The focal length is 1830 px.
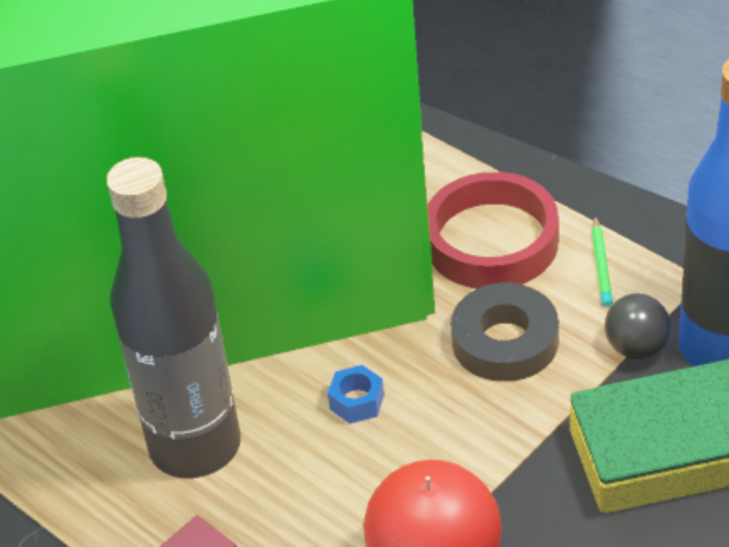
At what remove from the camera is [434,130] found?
1.37 metres

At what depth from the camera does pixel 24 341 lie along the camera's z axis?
45.37 inches

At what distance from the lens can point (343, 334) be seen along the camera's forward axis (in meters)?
1.22

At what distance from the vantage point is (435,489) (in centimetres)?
103.6

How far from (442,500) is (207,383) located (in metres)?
0.17

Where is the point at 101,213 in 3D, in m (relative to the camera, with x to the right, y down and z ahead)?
(-0.157, -0.036, 1.094)

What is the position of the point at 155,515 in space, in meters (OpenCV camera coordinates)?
(-0.129, 0.149, 1.131)

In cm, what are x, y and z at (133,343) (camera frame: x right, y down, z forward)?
(-13.4, 4.0, 106.5)

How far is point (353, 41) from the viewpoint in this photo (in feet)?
3.44

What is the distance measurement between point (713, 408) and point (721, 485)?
47 mm

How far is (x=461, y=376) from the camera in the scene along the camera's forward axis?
1190 millimetres

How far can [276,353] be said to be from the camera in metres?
1.22

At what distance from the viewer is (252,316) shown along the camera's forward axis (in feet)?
3.89

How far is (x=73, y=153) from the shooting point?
3.468 feet
